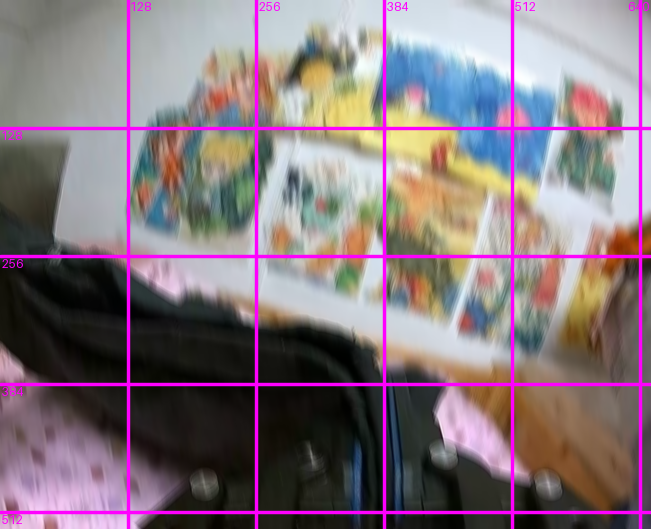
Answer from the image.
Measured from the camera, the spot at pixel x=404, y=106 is 84.2 centimetres away.
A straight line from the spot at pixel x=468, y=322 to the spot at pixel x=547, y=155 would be 52.2 centimetres long.
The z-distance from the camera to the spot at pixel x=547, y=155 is 77.4 centimetres.
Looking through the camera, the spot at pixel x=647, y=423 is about 22.3 centimetres away.
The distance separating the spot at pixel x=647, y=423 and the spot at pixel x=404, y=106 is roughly 87.1 centimetres.
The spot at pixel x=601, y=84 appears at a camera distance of 71.3 centimetres.
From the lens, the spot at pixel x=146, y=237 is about 102.0 centimetres away.
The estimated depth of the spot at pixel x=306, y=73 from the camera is 87.9 centimetres.
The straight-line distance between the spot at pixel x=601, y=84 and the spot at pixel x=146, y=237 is 152.6 centimetres.
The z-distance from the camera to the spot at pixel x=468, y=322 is 85.1 centimetres.
